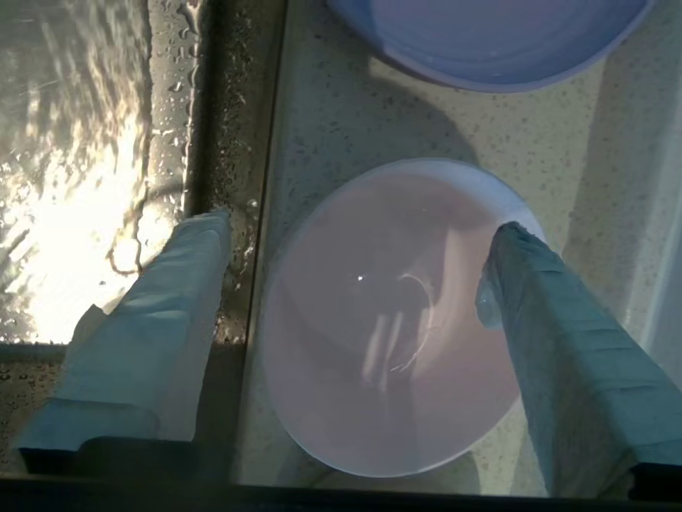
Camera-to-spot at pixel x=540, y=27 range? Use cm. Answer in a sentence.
From the look of it, the spot at pixel x=540, y=27 is 20.4 centimetres from the camera.
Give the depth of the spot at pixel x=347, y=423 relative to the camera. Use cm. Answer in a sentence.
From where the picture was taken, the spot at pixel x=347, y=423 is about 19.9 centimetres away.
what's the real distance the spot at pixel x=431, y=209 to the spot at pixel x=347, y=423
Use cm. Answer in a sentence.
From the spot at pixel x=431, y=209 to the spot at pixel x=347, y=423 it is 9.9 centimetres.
